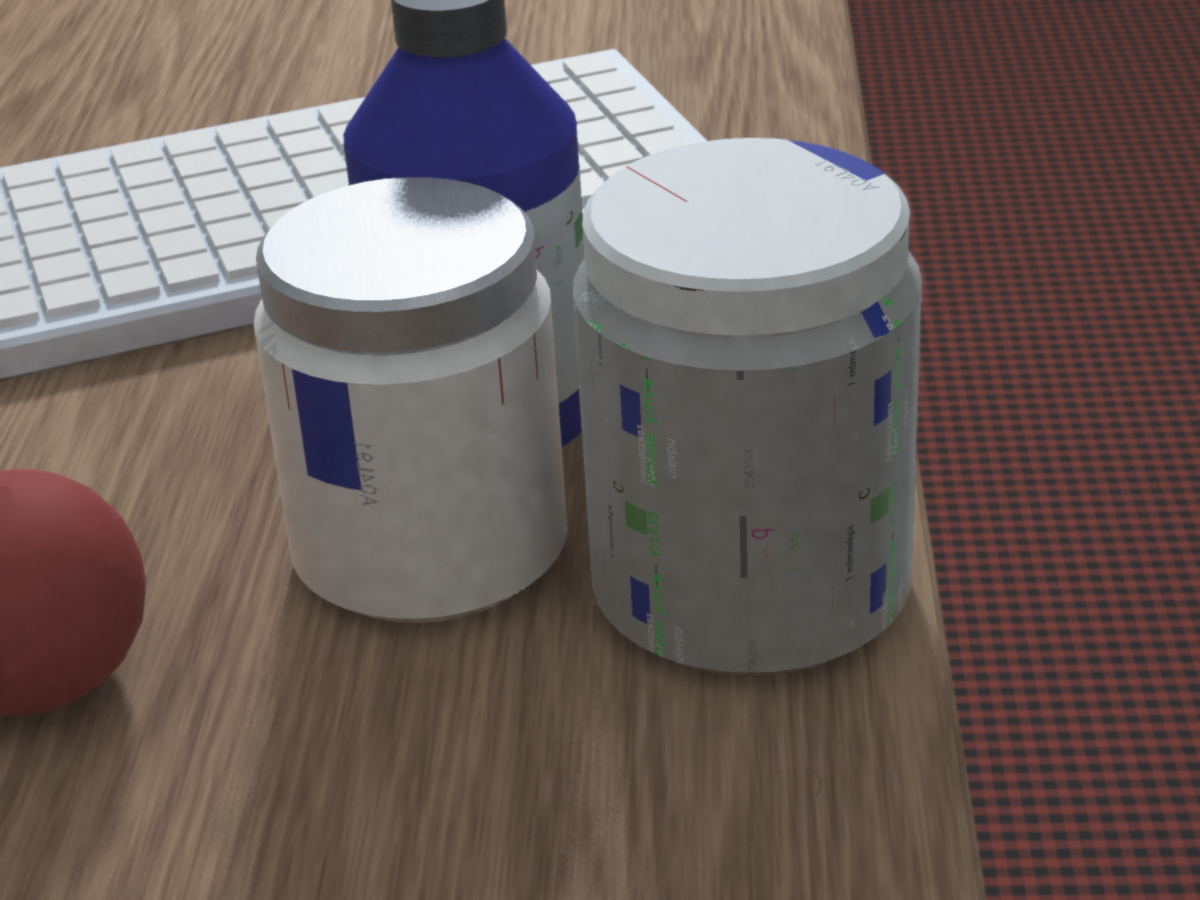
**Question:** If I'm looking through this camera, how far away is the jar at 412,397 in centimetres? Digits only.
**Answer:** 51.5

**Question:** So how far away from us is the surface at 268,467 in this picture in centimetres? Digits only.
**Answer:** 62.4

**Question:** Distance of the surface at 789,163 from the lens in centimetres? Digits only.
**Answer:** 51.9

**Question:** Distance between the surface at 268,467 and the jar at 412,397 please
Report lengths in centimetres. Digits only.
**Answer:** 12.2

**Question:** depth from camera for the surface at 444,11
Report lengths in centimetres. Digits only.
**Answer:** 56.1

